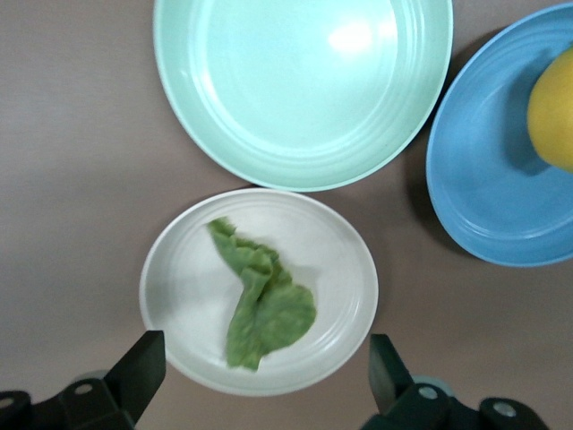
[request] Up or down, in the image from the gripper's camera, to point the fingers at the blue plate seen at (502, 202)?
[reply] up
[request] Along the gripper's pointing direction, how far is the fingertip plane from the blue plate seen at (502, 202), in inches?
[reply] 5.6in
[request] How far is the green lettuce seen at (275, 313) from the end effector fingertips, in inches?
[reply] 5.5in
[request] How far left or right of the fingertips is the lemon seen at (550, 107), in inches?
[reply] 7.3in right
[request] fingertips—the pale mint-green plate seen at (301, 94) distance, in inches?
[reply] 7.2in
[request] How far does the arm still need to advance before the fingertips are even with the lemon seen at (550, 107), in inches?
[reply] 3.1in
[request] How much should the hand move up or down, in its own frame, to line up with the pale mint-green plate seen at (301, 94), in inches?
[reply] 5.8in up
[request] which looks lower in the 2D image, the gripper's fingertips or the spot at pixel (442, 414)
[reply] the spot at pixel (442, 414)
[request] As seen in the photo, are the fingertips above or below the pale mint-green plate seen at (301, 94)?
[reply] below
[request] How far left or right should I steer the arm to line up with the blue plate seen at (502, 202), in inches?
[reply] 7.7in right
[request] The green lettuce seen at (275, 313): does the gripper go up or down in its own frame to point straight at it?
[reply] down
